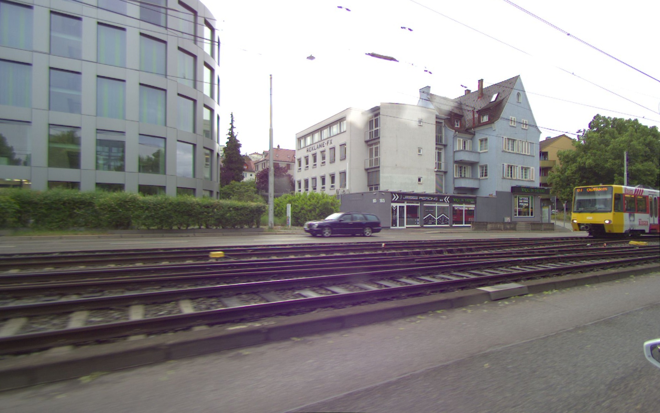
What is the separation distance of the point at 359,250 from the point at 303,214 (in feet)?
59.1

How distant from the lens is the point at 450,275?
7.95m

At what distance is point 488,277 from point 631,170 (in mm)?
60963

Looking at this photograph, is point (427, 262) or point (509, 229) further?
point (509, 229)

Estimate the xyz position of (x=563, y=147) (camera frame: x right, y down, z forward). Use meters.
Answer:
(39.43, -10.09, 57.67)

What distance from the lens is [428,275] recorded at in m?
7.88

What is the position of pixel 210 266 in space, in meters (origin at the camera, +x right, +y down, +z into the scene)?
(-2.97, 1.35, 8.24)

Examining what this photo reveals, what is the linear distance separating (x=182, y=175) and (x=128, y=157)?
12.7ft

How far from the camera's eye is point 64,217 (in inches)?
674

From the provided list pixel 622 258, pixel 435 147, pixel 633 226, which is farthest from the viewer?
pixel 435 147

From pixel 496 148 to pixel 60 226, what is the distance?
40.2 metres

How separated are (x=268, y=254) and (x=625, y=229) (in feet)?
83.3

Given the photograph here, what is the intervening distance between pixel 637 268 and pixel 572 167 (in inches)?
2204

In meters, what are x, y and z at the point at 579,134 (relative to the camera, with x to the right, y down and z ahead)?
(41.22, -11.94, 56.47)

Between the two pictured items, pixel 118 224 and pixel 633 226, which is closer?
pixel 118 224

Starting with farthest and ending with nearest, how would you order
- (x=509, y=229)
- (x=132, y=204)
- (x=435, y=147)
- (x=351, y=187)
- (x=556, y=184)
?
(x=556, y=184)
(x=435, y=147)
(x=351, y=187)
(x=509, y=229)
(x=132, y=204)

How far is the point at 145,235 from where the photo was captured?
17009 mm

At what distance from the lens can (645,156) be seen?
175 ft

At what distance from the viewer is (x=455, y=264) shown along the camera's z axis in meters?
8.90

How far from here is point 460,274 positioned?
814cm

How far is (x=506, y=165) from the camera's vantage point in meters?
40.7

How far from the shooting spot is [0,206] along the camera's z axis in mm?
15014

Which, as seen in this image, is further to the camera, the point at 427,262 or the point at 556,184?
the point at 556,184
